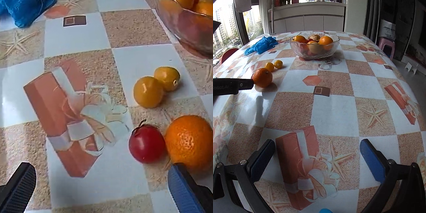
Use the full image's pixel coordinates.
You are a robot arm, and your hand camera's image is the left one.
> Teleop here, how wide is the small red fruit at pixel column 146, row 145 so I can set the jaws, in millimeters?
Around 25 mm across.
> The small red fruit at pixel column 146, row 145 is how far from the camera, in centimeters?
Maybe 12.3 cm.
